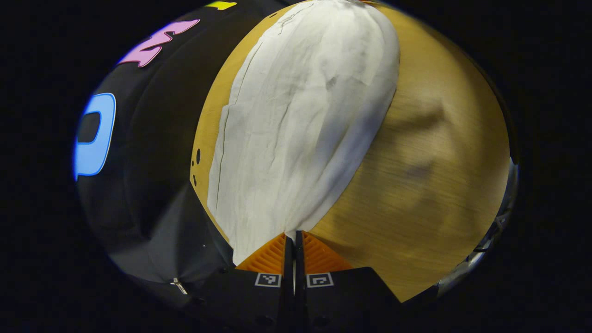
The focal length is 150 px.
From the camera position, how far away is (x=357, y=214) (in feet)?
0.367

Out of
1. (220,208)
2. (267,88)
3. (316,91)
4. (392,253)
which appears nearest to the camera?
(392,253)

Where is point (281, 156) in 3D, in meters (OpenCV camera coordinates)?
(-0.016, -0.016, 0.161)

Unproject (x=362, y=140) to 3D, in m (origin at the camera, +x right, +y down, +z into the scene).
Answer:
(0.053, -0.026, 0.107)

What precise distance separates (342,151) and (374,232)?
0.083 meters

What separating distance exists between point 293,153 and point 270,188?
5.7cm

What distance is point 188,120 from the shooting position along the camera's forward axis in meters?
0.450

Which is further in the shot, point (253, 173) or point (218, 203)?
point (218, 203)

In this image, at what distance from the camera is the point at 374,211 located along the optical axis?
103 mm

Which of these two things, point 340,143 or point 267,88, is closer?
point 340,143

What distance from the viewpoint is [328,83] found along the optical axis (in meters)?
0.122

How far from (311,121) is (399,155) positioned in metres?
0.087

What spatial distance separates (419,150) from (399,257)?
102 mm

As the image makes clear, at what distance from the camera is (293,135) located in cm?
14.9

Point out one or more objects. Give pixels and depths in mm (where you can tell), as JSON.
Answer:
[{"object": "white trousers", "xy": [296, 120], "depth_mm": 148}, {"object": "wooden table", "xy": [430, 194]}]

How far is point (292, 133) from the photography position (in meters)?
0.150

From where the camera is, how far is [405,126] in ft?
0.284

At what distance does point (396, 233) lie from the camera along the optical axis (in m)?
0.088
